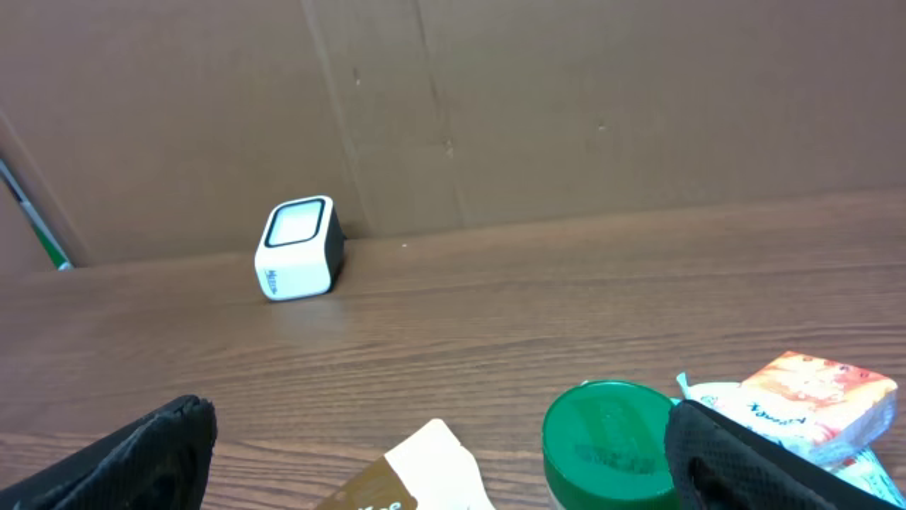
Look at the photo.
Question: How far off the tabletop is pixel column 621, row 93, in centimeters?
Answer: roughly 14.7 cm

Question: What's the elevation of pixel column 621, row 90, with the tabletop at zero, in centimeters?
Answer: roughly 15.0 cm

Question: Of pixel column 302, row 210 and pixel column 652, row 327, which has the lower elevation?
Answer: pixel column 652, row 327

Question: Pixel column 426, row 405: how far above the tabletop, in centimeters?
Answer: roughly 0.0 cm

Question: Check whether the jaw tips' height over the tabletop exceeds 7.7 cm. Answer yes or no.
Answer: yes

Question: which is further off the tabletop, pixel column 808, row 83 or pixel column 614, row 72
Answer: pixel column 614, row 72

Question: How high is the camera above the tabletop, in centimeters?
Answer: roughly 25.4 cm

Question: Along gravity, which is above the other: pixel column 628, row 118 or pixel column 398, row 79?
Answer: pixel column 398, row 79

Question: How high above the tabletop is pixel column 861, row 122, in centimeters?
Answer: roughly 7.6 cm

